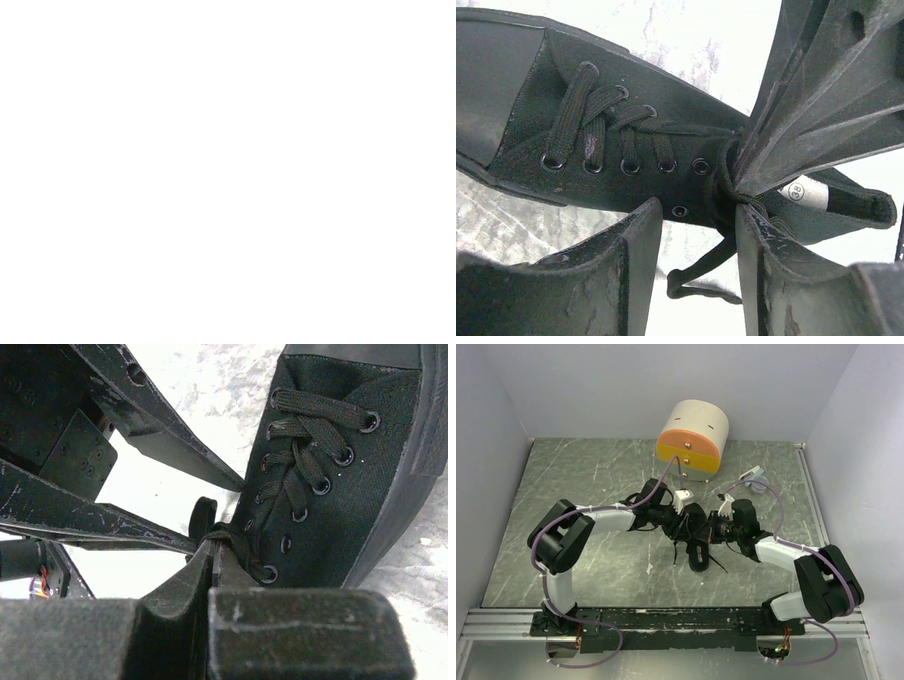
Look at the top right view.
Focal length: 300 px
**For this frame, decide whether the end effector is aligned with the shoe at column 520, row 91 to within 4.5cm. Write 1 for yes and 0 for no.**
0

**Find the distance between the shoe at column 520, row 91 and the camera. Give it in cm. Answer in a sentence.**
The camera is 12.1cm from the shoe at column 520, row 91.

